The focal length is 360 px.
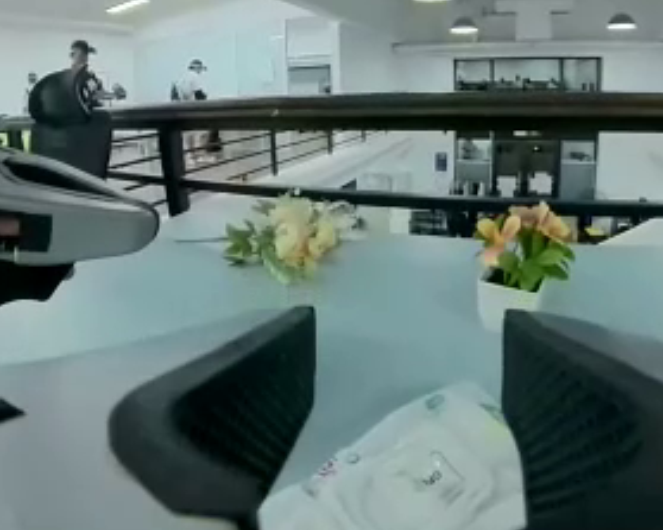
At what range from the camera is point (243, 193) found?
96.7 centimetres

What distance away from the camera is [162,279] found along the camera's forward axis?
56.5cm

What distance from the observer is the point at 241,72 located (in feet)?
17.174

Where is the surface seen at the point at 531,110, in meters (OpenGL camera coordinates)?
(0.357, 0.262, -0.534)

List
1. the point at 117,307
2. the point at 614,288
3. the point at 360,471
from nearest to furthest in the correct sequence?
the point at 360,471 → the point at 614,288 → the point at 117,307

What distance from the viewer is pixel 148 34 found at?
17.784ft

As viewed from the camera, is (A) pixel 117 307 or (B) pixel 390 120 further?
(B) pixel 390 120

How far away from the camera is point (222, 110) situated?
860mm

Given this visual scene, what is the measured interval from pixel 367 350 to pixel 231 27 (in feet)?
20.566

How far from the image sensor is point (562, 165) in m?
6.134

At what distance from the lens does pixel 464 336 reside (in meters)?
0.394

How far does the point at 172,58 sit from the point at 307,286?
6541mm

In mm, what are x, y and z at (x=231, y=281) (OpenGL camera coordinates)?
(-146, -27, -553)

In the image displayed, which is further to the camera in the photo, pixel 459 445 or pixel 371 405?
pixel 371 405

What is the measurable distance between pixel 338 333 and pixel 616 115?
587 millimetres

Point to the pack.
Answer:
(395, 514)

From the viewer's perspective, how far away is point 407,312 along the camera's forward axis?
44.8cm

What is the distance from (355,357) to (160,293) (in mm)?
305
